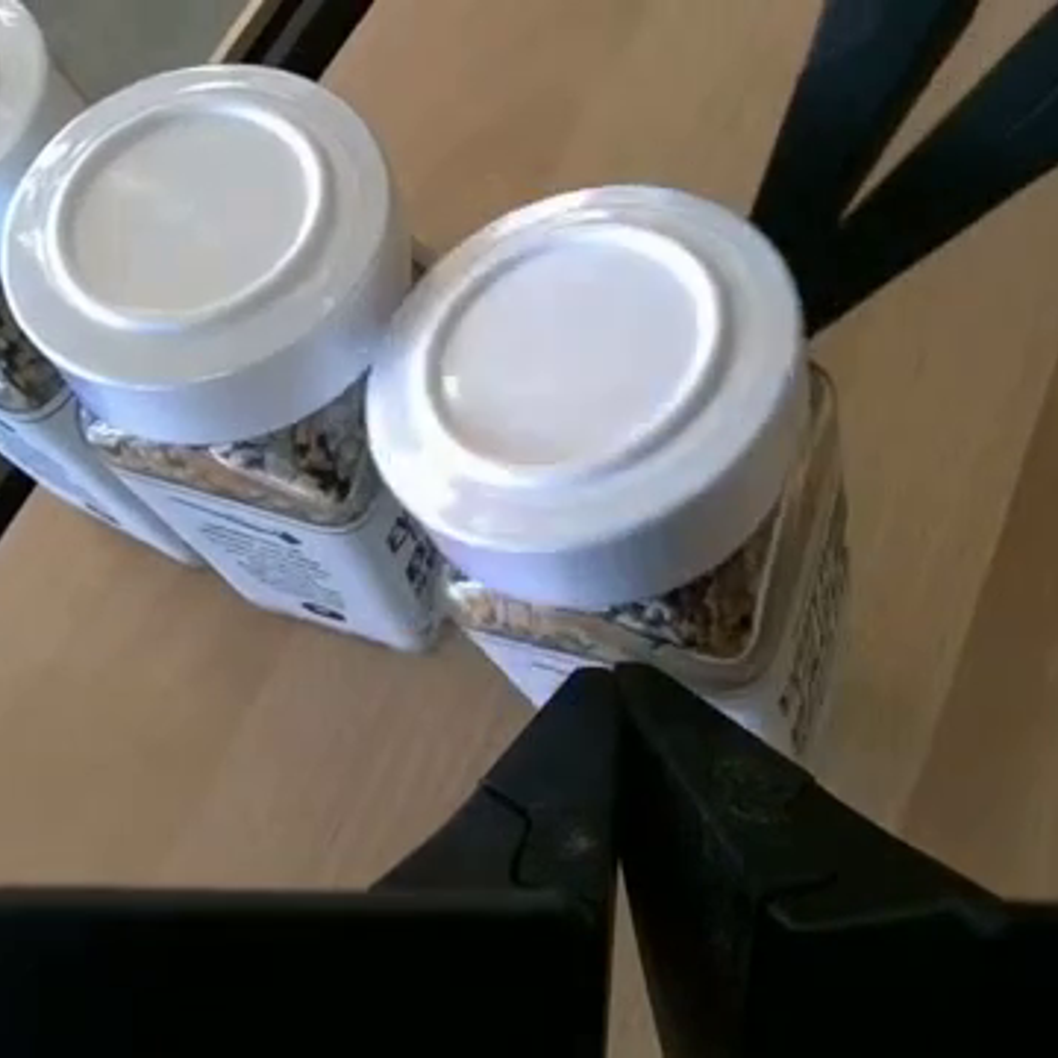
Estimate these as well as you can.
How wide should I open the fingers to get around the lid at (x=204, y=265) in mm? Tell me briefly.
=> A gripper closing on the lid at (x=204, y=265) needs an opening of about 41 mm.
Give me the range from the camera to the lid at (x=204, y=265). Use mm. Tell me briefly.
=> The camera sees the lid at (x=204, y=265) at a depth of 102 mm.
